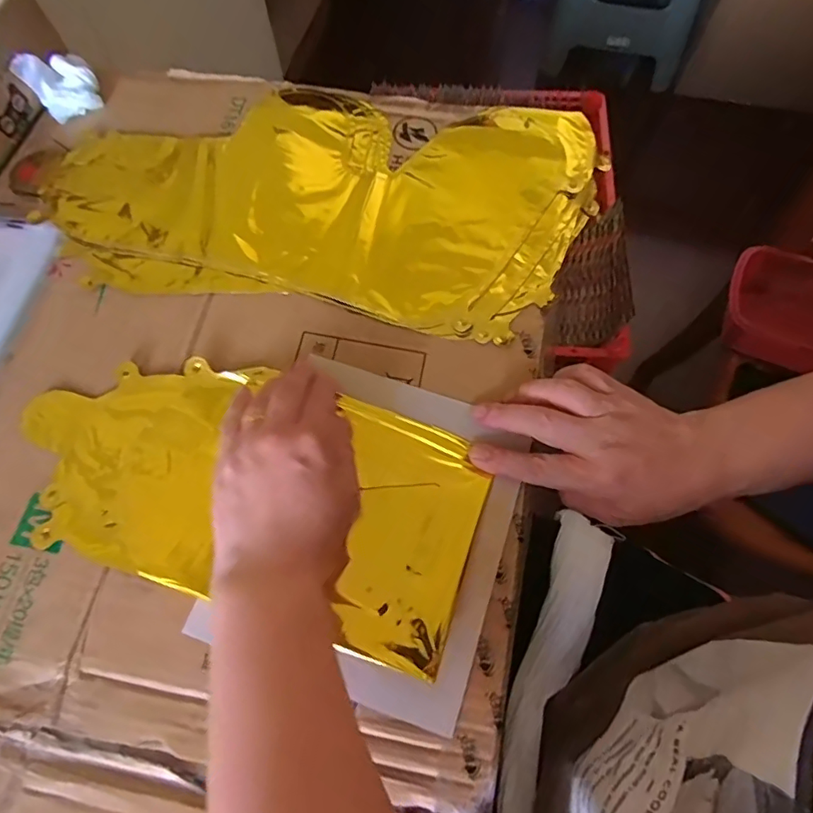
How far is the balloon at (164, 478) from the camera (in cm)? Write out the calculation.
Endpoints: (23, 412), (464, 564)
Physical size ≈ 29.7 cm
Size in pixels = √((464 − 23)² + (564 − 412)²) = 466 px
Focal length ≈ 540 px
Distance from the camera = focal length × physical size ÷ size in pixels = 540 × 29.7 ÷ 466 = 34.4 cm
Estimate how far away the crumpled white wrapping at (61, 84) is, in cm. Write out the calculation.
Endpoints: (23, 52), (81, 116)
Physical size ≈ 7.4 cm
Size in pixels = √((81 − 23)² + (116 − 52)²) = 86 px
Distance from the camera = focal length × physical size ÷ size in pixels = 540 × 7.4 ÷ 86 = 46.5 cm
